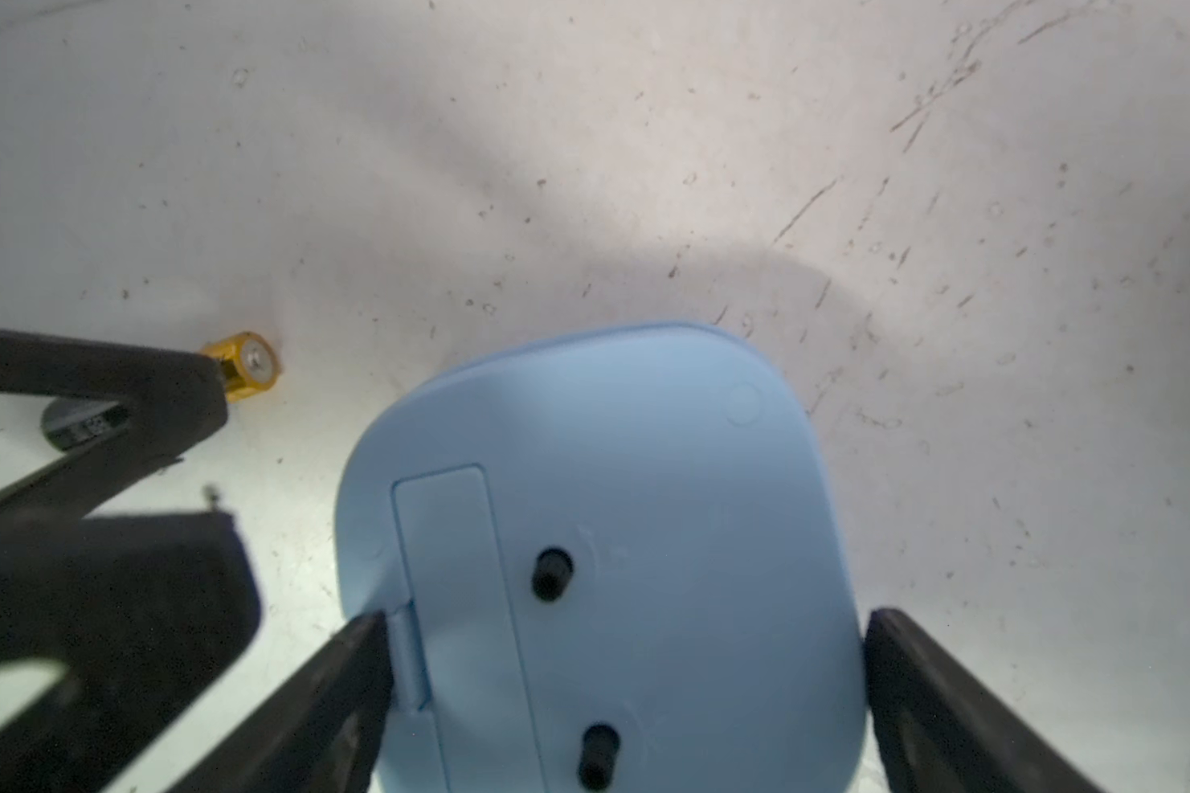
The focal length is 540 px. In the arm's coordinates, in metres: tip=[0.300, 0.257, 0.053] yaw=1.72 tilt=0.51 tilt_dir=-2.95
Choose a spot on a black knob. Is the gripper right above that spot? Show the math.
Black knob: at (553, 567)
Where the gripper would land: (624, 641)
Offset right in the image ≈ -0.012 m
Offset up in the image ≈ 0.014 m
Image right, in the arm's axes = (cos(yaw), sin(yaw)) = (cos(1.72), sin(1.72)) = (-0.149, 0.989)
Image up, in the arm's axes = (-sin(yaw), cos(yaw)) = (-0.989, -0.149)
Move = offset right × image right + offset up × image up = -0.012 × (-0.149, 0.989) + 0.014 × (-0.989, -0.149) = (-0.012, -0.014) m
Goal = tip + move = (0.300, 0.257) + (-0.012, -0.014) = (0.288, 0.243) m
Length of the move = √((-0.012)² + (-0.014)²) = 0.018 m
Lined up (within 0.02 m)? 0.018 < 0.02, so yes
